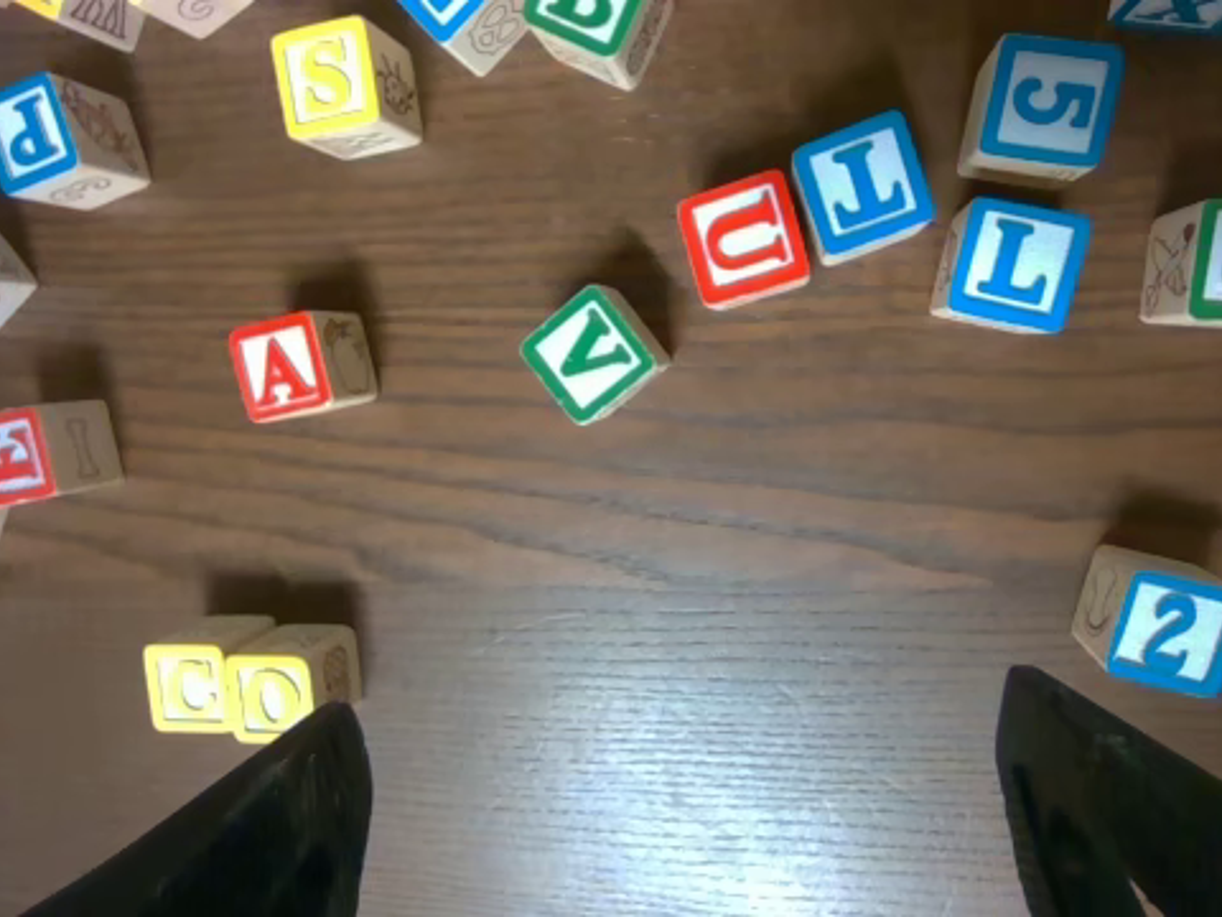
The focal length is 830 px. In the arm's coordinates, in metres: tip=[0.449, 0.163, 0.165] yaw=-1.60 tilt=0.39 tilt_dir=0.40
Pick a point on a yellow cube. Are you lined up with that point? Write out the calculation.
Yellow cube: at (184, 661)
Spot straight below the gripper: (750, 525)
Gap right in the picture: about -0.182 m
Gap up in the picture: about -0.047 m
Picture right, in the arm's axes = (cos(yaw), sin(yaw)) = (cos(-1.60), sin(-1.60)) = (-0.029, -1.000)
Picture up, in the arm's axes = (-sin(yaw), cos(yaw)) = (1.000, -0.029)
Move = gap right * picture right + gap up * picture up = -0.182 * (-0.029, -1.000) + (-0.047) * (1.000, -0.029) = (-0.042, 0.183) m
Target = tip + move = (0.449, 0.163) + (-0.042, 0.183) = (0.407, 0.346) m
Length of the move = sqrt((-0.042)^2 + 0.183^2) = 0.188 m
Lined up (within 0.02 m)? 0.188 >= 0.02, so no
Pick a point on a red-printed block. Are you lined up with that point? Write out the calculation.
Red-printed block: at (737, 217)
Spot straight below the gripper: (750, 525)
Gap right in the picture: about -0.003 m
Gap up in the picture: about 0.088 m
Picture right, in the arm's axes = (cos(yaw), sin(yaw)) = (cos(-1.60), sin(-1.60)) = (-0.029, -1.000)
Picture up, in the arm's axes = (-sin(yaw), cos(yaw)) = (1.000, -0.029)
Move = gap right * picture right + gap up * picture up = -0.003 * (-0.029, -1.000) + 0.088 * (1.000, -0.029) = (0.088, 0.000) m
Target = tip + move = (0.449, 0.163) + (0.088, 0.000) = (0.537, 0.163) m
Length of the move = sqrt(0.088^2 + 0.000^2) = 0.088 m
Lined up (within 0.02 m)? 0.088 >= 0.02, so no
